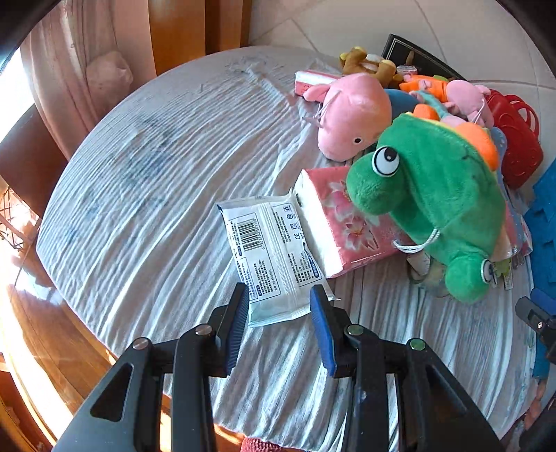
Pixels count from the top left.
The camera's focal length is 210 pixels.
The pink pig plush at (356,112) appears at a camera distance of 18 cm.
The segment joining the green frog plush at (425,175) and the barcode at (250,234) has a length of 13 cm.
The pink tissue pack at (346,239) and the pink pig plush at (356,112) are 14 cm apart.
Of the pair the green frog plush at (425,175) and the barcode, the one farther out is the barcode.
